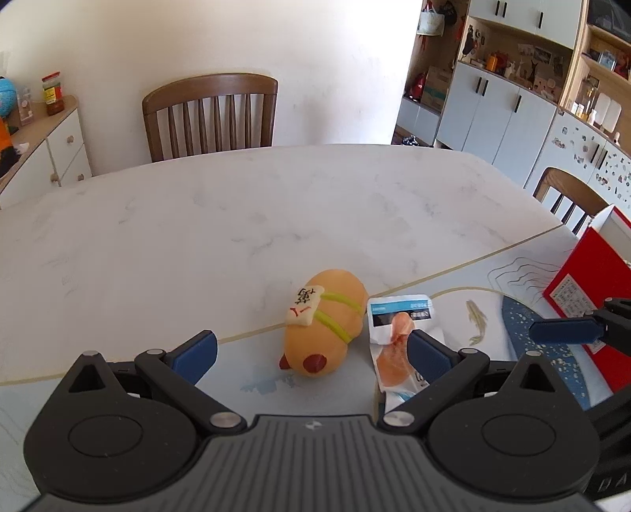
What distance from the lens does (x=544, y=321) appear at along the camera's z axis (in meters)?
0.155

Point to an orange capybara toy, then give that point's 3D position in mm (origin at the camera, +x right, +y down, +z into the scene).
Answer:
(324,322), at (7, 35, 172)

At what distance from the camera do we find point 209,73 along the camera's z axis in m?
0.788

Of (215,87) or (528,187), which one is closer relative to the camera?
(215,87)

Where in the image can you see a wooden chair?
(217,86)

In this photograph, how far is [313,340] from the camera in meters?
0.168

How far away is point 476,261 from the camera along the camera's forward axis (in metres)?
0.302

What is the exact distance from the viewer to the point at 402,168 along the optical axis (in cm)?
44.3

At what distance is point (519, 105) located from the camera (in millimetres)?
1510

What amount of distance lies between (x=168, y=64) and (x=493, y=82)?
2195 millimetres

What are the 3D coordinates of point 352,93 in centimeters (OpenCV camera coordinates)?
(16.0, -68.3, 105.1)

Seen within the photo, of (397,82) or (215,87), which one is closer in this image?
(215,87)

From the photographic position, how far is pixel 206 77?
741mm

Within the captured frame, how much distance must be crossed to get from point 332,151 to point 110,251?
0.353m

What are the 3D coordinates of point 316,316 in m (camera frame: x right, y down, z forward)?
(0.002, 0.032, 0.173)

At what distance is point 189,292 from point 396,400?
0.177 m

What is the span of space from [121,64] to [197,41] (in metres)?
0.257

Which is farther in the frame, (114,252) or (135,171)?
(135,171)

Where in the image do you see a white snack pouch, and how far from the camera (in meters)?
(398, 339), 0.203 meters

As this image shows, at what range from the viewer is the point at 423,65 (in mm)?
2305
